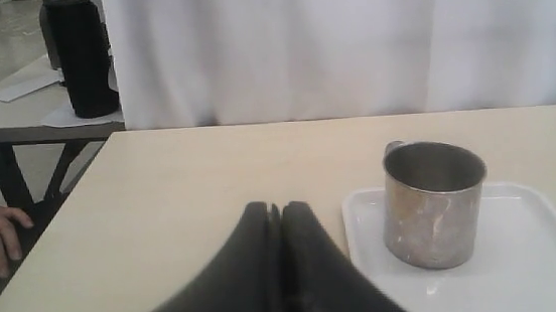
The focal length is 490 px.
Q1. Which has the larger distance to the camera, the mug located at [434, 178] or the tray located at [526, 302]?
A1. The mug

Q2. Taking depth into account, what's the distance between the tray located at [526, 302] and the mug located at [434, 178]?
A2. About 12.8 cm

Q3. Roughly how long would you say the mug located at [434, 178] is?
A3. About 11.3 cm

